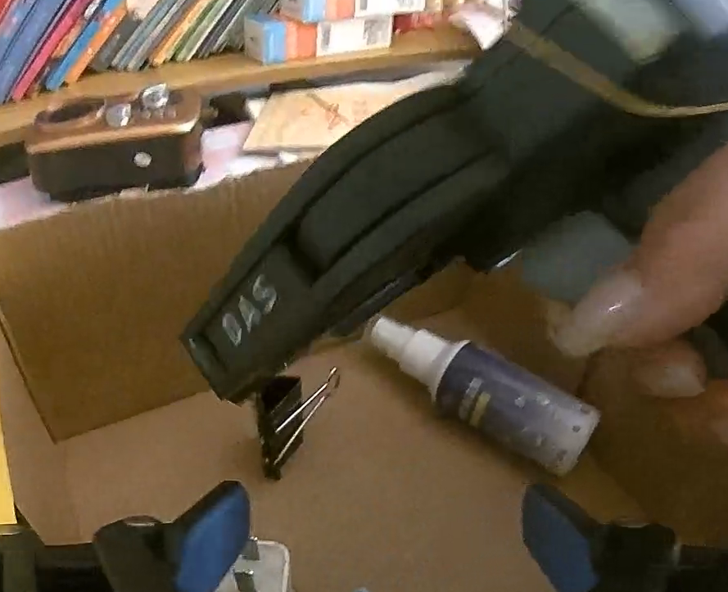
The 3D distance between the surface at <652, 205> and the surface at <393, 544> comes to 18.3 cm.
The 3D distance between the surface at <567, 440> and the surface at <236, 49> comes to 51.9 cm.
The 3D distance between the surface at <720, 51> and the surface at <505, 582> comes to 21.5 cm.
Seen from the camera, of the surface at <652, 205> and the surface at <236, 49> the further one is the surface at <236, 49>.
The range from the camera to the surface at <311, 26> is 56.0 cm.
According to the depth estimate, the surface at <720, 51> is 6.6 cm from the camera.
